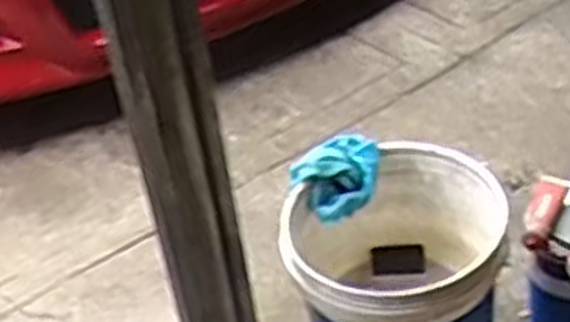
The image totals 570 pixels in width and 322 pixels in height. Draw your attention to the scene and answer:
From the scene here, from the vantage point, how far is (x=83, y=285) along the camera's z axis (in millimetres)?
1855

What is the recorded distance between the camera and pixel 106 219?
1985 millimetres

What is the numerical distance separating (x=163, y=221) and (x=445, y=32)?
1306mm

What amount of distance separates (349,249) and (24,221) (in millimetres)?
724

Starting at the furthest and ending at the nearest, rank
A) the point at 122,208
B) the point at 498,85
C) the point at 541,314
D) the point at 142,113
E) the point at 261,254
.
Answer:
1. the point at 498,85
2. the point at 122,208
3. the point at 261,254
4. the point at 541,314
5. the point at 142,113

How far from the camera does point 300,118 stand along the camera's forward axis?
219.3cm

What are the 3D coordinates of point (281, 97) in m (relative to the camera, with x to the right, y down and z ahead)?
(-0.006, -0.139, 2.271)

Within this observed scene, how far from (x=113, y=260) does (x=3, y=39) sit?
52.1 cm

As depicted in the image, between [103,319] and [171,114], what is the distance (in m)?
0.639

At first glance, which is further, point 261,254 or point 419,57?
point 419,57

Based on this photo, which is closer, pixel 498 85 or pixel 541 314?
pixel 541 314

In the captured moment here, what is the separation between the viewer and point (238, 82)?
7.853ft

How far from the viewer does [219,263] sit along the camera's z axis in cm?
140.1

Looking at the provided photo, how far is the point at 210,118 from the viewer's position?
1269 mm

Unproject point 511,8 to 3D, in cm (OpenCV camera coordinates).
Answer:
(55.5, -37.5, 248.5)

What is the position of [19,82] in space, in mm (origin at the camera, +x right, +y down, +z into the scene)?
(-532, -158, 2152)

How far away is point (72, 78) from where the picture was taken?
7.017ft

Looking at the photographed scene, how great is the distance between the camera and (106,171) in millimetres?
2093

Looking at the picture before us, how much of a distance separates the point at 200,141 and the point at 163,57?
0.133 meters

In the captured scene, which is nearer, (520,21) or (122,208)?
(122,208)

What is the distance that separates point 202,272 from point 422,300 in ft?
1.013

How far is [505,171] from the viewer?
1976mm

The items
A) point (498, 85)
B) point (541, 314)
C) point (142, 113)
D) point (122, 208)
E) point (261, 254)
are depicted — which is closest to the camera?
point (142, 113)
